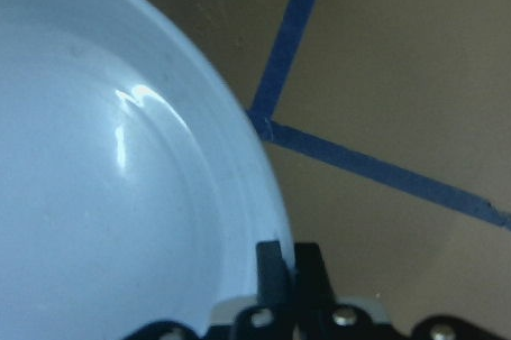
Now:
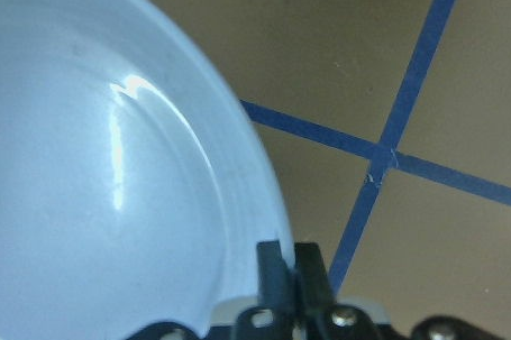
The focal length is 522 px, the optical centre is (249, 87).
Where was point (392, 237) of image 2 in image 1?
hidden
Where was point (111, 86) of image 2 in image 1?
moved
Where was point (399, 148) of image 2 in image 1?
[275, 117]
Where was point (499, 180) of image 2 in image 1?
[392, 159]
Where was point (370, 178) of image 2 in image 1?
hidden
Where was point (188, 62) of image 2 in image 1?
moved
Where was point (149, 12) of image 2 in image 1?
moved
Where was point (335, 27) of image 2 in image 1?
out of view
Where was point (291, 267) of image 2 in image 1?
on the gripper
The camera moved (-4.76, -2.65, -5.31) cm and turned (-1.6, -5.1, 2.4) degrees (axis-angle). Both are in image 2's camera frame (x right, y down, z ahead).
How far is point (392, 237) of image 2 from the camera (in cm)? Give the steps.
Same point in image 1: hidden, so can't triangulate
Depth by eye ≈ 28.6 cm
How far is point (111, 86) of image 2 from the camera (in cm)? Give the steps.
Same point in image 1: it moved, so can't triangulate
Depth by eye ≈ 16.2 cm
